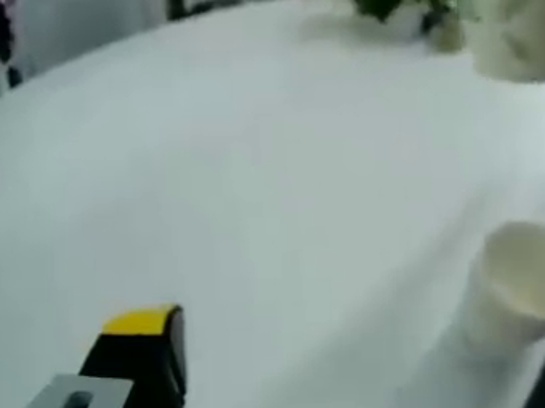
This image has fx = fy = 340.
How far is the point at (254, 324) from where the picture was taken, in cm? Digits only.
27.3
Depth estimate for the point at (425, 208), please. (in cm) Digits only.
34.3
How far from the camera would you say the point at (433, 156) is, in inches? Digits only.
15.9
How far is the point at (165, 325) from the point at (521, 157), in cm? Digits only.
48.9
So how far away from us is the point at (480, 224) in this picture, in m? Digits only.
0.315
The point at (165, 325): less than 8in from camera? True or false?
True.
